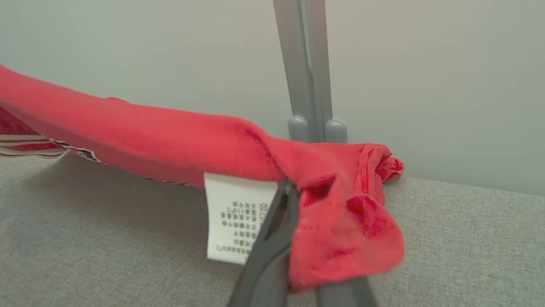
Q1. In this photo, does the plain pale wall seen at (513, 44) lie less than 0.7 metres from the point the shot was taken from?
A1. yes

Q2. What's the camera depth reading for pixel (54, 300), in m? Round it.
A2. 0.24

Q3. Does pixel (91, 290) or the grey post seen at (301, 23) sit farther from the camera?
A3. grey post seen at (301, 23)

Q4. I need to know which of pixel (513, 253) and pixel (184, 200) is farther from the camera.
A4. pixel (184, 200)

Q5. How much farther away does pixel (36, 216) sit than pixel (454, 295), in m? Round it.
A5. 0.12

